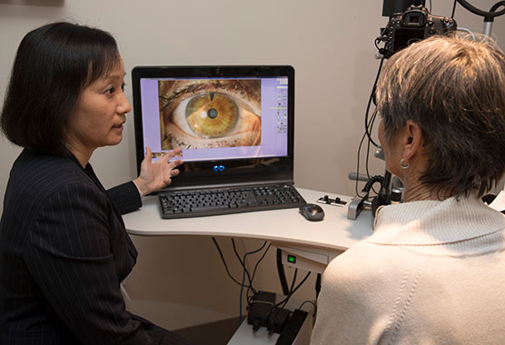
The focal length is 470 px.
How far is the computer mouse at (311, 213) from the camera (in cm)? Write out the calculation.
Edge pixels: (299, 212), (324, 212)
Real span ≈ 8.6 cm
Span in pixels = 324 - 299 = 25 px
Distance from the camera = focal length · real span / span in pixels = 470 · 8.6 / 25 = 161.7 cm
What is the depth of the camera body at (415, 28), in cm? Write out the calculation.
Edge pixels: (377, 54), (456, 22)
Real span ≈ 26.8 cm
Span in pixels = √((456 - 377)² + (54 - 22)²) = 85 px
Distance from the camera = focal length · real span / span in pixels = 470 · 26.8 / 85 = 148.2 cm
